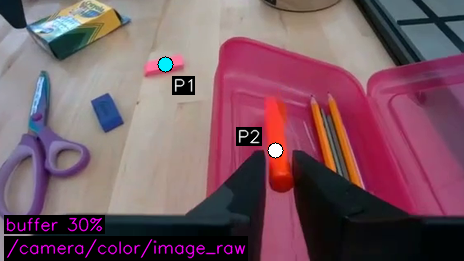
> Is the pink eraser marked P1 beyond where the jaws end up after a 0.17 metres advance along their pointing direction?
Yes
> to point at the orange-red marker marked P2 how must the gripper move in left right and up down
Left 0.000 metres; up 0.002 metres
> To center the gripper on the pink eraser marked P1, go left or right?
Left
